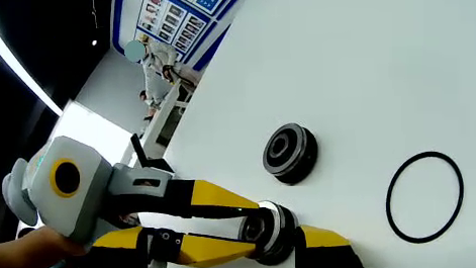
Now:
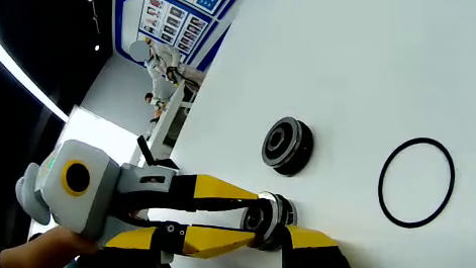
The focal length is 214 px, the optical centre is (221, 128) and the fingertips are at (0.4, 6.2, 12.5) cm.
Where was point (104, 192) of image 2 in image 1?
[94, 194]
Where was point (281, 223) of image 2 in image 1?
[283, 233]
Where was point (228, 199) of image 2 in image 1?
[228, 208]
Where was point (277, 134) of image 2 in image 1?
[280, 140]
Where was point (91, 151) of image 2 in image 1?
[82, 149]
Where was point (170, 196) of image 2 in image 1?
[165, 201]
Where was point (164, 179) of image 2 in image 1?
[159, 183]
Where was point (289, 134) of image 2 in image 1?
[293, 141]
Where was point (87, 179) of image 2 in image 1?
[77, 180]
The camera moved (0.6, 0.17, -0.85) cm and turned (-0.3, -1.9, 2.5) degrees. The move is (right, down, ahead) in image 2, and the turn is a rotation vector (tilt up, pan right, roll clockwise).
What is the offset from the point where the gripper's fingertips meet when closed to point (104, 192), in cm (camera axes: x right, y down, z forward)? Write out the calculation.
Same point in image 1: (94, 194)
Lens distortion: too large to triangulate
Estimated depth: about 14.7 cm
Right of the camera: about -9.3 cm
Down from the camera: about 5.1 cm
Offset = (right, down, depth) - fingertips = (-9.3, 5.1, 14.7) - (0.4, 6.2, 12.5) = (-9.7, -1.1, 2.2) cm
Between the fingers? no
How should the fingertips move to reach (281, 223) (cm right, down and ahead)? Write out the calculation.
Same point in image 1: (283, 233)
Lens distortion: too large to triangulate
Estimated depth: about 12.3 cm
Right of the camera: about 3.8 cm
Down from the camera: about 6.0 cm
Offset = (right, down, depth) - fingertips = (3.8, 6.0, 12.3) - (0.4, 6.2, 12.5) = (3.4, -0.2, -0.2) cm
Between the fingers? maybe
